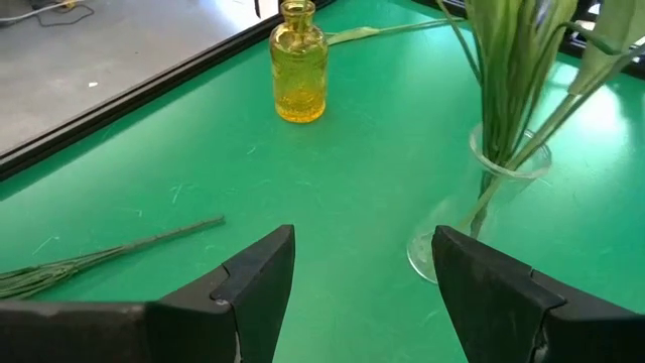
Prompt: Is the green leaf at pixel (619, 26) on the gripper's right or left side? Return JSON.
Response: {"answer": "right"}

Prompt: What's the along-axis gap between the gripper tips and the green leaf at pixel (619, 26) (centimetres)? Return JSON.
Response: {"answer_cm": 6.4}

